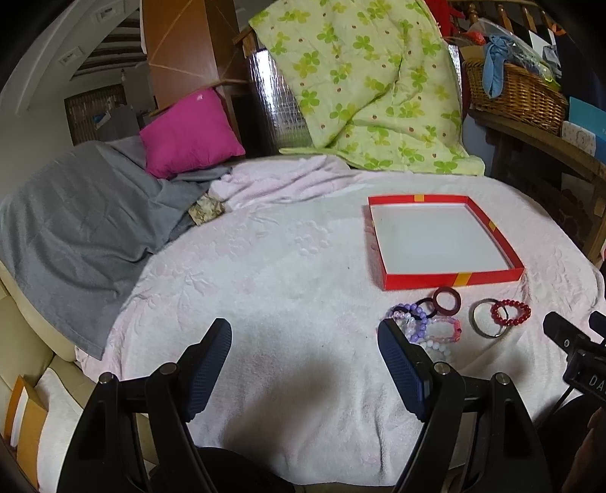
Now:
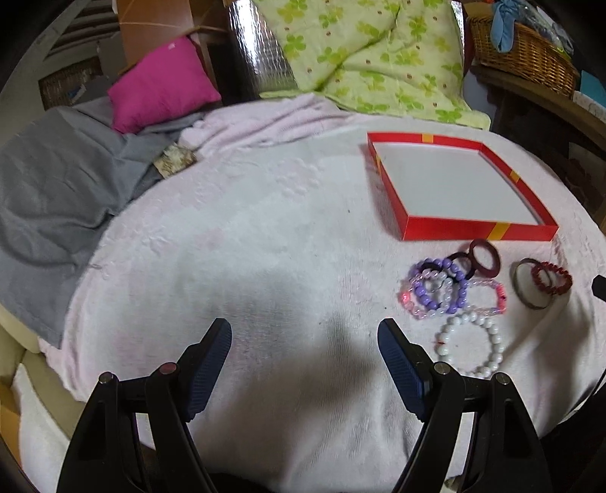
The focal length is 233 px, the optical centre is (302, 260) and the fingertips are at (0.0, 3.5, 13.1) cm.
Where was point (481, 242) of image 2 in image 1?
[446, 289]
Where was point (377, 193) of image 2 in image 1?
[371, 252]
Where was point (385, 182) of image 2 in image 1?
[377, 245]
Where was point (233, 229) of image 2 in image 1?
[263, 279]
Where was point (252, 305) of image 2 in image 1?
[278, 333]
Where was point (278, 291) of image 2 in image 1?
[295, 325]
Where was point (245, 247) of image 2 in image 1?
[272, 293]
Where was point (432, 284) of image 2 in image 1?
[402, 321]
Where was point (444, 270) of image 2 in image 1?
[409, 312]
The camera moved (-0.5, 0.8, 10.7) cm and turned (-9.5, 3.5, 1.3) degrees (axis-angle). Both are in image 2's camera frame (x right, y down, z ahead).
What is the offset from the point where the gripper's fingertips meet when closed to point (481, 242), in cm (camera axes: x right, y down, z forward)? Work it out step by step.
Same point in image 1: (446, 289)
Lens distortion: too large to triangulate
Depth by eye ≈ 20.1 cm
Right of the camera ≈ 19.8 cm
Down from the camera ≈ -2.0 cm
Offset = (right, down, depth) - fingertips = (19.8, -2.0, 20.1) - (0.0, 3.5, 13.1) = (19.8, -5.5, 7.0) cm
Between the fingers? no
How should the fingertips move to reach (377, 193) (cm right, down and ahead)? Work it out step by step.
Same point in image 1: (371, 252)
Lens distortion: too large to triangulate
Depth by eye ≈ 29.8 cm
Right of the camera ≈ 10.3 cm
Down from the camera ≈ -9.2 cm
Offset = (right, down, depth) - fingertips = (10.3, -9.2, 29.8) - (0.0, 3.5, 13.1) = (10.3, -12.7, 16.7) cm
Between the fingers? no
